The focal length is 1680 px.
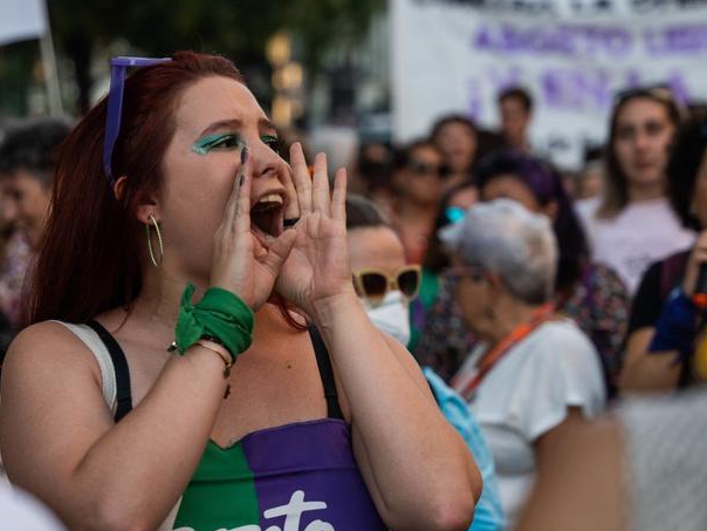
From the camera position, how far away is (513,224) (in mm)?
5602

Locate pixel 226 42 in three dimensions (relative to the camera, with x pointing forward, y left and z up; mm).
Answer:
(24900, 1882, 3296)

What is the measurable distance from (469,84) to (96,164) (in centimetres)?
857

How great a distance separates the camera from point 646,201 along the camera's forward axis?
7489 mm

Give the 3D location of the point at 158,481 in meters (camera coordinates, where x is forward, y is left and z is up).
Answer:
(2.66, 0.31, -0.34)

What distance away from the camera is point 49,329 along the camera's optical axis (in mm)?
2963

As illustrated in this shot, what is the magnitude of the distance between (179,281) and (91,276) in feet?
0.56

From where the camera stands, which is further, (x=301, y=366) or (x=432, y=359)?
(x=432, y=359)

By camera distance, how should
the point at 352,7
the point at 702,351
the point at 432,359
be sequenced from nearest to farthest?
the point at 702,351 → the point at 432,359 → the point at 352,7

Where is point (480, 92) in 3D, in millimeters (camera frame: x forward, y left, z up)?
(11577, -863, 1181)

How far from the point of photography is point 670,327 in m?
5.08

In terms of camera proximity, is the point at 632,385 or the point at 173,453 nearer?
the point at 173,453

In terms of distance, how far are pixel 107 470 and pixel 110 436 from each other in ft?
0.23

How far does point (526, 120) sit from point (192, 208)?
299 inches

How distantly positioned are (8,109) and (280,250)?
98.4 feet

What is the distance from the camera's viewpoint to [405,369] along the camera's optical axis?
3.07 m

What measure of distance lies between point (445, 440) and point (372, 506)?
0.57 feet

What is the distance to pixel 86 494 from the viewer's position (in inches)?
105

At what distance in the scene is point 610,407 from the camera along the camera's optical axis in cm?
548

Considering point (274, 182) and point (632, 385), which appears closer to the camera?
point (274, 182)

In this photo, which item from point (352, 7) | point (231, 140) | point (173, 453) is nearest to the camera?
point (173, 453)

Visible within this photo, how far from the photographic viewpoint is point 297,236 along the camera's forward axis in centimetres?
314

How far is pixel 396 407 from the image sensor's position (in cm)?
291
